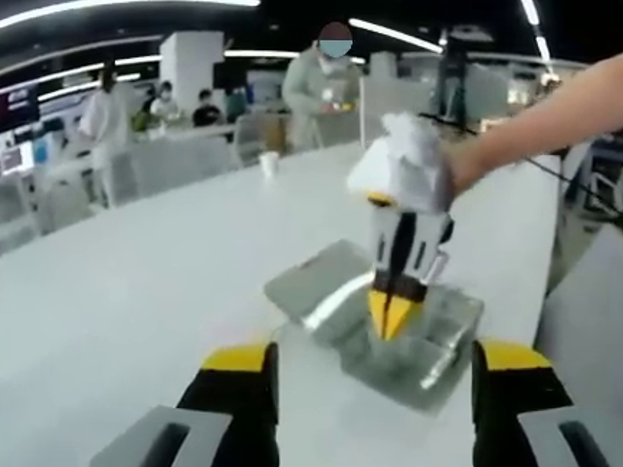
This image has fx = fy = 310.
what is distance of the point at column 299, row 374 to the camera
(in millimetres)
333
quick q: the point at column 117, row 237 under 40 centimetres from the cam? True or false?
False
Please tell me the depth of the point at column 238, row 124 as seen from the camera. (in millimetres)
2805
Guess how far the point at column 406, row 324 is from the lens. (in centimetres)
26.5
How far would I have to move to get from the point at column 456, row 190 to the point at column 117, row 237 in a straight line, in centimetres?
84.4
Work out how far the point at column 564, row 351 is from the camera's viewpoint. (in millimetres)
257
